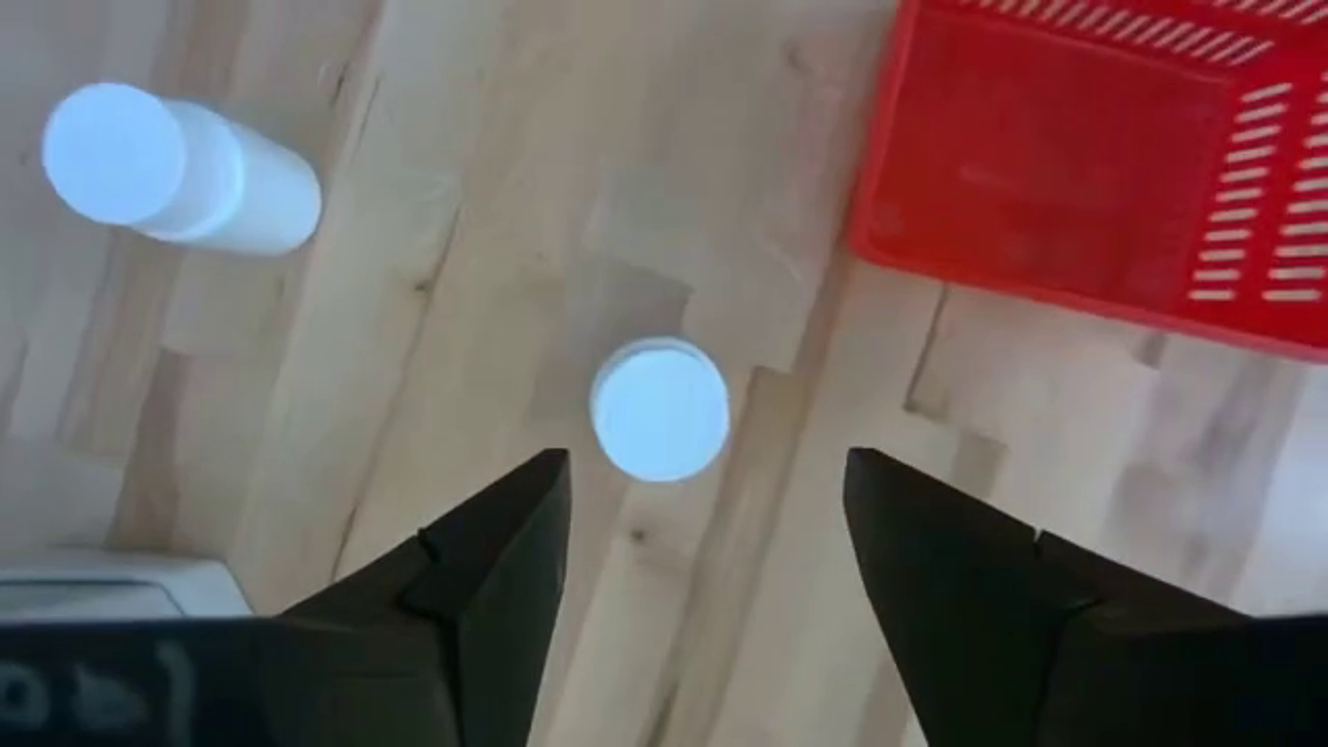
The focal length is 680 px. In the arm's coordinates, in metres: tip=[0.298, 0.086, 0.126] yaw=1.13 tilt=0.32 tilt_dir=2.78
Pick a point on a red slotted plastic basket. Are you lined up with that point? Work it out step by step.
Red slotted plastic basket: at (1094, 175)
Going straight down, the gripper lands at: (709, 428)
Gap right in the image ≈ 0.142 m
Gap up in the image ≈ 0.084 m
Image right, in the arm's axes = (cos(yaw), sin(yaw)) = (cos(1.13), sin(1.13)) = (0.427, 0.904)
Image up, in the arm's axes = (-sin(yaw), cos(yaw)) = (-0.904, 0.427)
Move = gap right * image right + gap up * image up = 0.142 * (0.427, 0.904) + 0.084 * (-0.904, 0.427) = (-0.015, 0.164) m
Target = tip + move = (0.298, 0.086) + (-0.015, 0.164) = (0.283, 0.250) m
Distance to move = sqrt((-0.015)^2 + 0.164^2) = 0.165 m
Lined up (within 0.02 m)? 0.165 >= 0.02, so no
